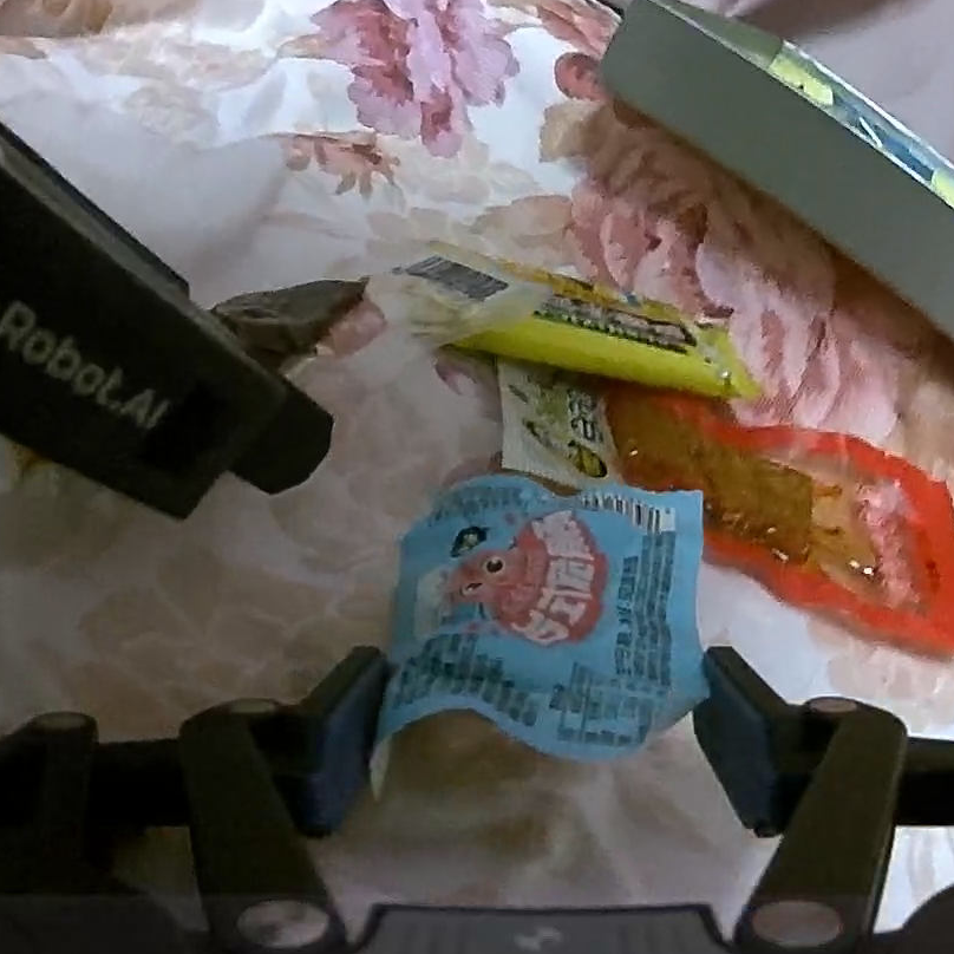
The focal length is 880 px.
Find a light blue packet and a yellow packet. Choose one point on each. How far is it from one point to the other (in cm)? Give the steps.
Light blue packet: at (543, 611), depth ~ 14.0 cm
Yellow packet: at (582, 328), depth ~ 25.1 cm
Gap across the image ~ 6.3 cm
Depth gap = 25.1 - 14.0 = 11.1 cm
Distance = sqrt(gap across the image**2 + depth gap**2) = sqrt(6.3**2 + 11.1**2) = 12.8 cm
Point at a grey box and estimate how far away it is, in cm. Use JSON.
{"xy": [720, 83], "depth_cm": 26.1}
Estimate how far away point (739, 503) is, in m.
0.243
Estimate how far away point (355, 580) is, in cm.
17.9
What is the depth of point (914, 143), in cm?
45.4
